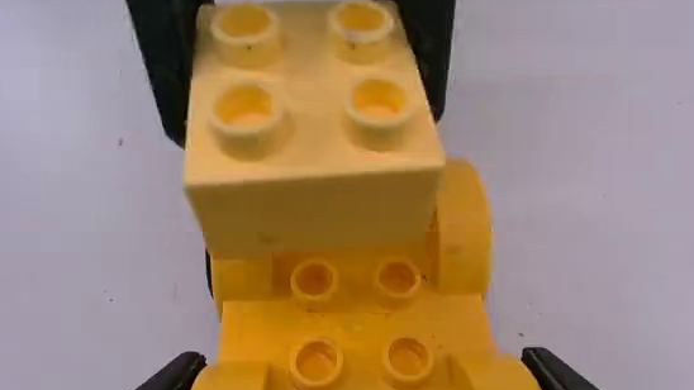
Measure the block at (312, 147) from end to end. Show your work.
Real size: about 3.8 cm
Edges: (302, 3), (320, 249)
Apparent size = sqrt((320 - 302)^2 + (249 - 3)^2) = 247 px
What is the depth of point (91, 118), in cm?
16.0
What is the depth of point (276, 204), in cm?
6.4
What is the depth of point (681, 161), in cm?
15.5
